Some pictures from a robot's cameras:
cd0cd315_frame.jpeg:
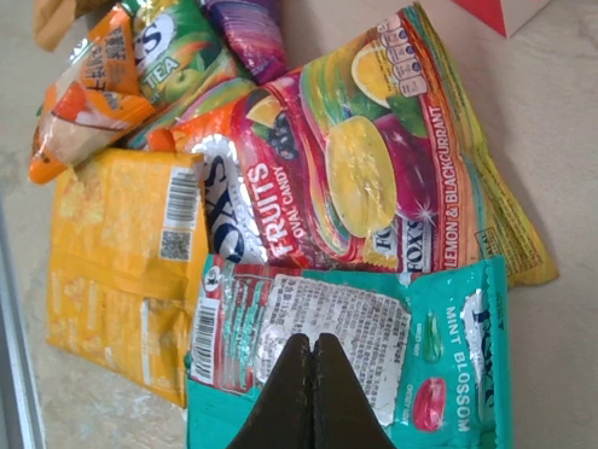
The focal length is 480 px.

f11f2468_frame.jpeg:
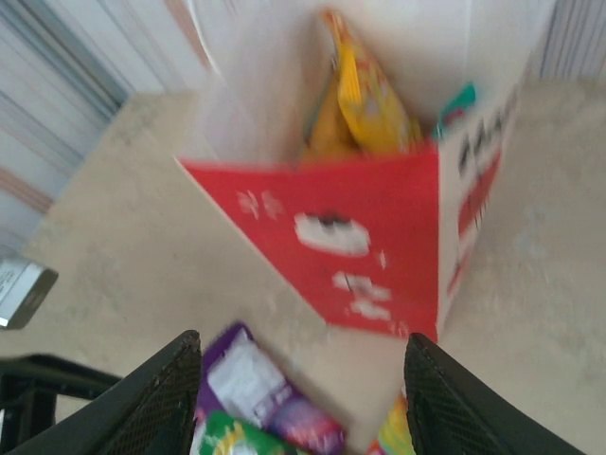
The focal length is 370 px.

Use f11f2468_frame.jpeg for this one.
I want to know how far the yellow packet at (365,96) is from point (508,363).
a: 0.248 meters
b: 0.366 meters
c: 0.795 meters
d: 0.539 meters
a

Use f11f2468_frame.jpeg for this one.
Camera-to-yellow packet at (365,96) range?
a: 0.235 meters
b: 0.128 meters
a

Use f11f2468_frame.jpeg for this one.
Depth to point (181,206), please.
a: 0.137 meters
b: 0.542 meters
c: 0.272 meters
b

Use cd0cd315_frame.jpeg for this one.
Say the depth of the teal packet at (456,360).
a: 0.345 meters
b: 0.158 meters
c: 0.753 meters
b

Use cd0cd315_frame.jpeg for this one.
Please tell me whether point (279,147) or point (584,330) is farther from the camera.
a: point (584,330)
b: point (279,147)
b

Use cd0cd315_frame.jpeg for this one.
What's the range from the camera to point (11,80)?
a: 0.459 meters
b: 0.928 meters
a

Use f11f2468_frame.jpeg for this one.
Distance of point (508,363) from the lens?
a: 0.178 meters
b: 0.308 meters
b

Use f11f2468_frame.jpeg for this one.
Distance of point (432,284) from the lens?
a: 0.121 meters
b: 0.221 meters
b

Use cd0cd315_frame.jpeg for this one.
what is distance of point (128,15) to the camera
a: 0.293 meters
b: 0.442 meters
a

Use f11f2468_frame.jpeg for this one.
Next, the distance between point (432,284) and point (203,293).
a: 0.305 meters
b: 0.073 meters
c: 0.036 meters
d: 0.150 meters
a

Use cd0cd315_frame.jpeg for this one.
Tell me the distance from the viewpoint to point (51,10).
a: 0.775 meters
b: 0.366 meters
b

